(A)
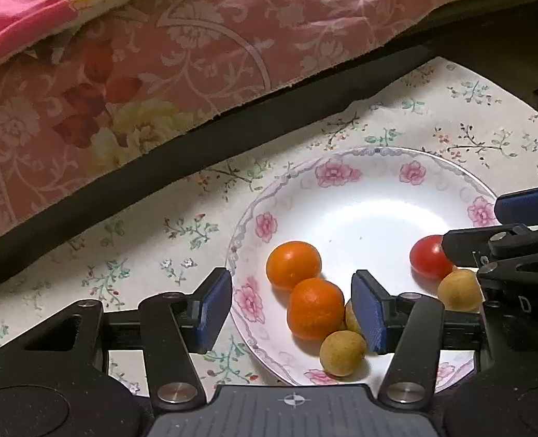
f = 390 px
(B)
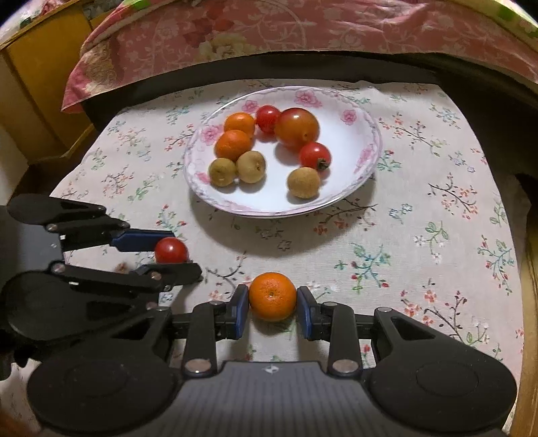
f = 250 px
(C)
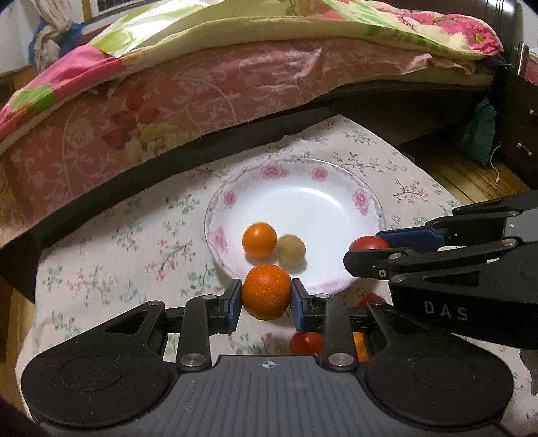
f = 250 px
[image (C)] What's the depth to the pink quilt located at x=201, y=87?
28.1 cm or so.
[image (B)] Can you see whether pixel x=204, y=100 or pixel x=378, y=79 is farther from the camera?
That would be pixel x=204, y=100.
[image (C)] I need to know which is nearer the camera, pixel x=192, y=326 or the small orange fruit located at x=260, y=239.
It looks like pixel x=192, y=326 is nearer.
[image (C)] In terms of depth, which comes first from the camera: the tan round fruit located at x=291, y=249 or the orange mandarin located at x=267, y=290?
Looks like the orange mandarin.
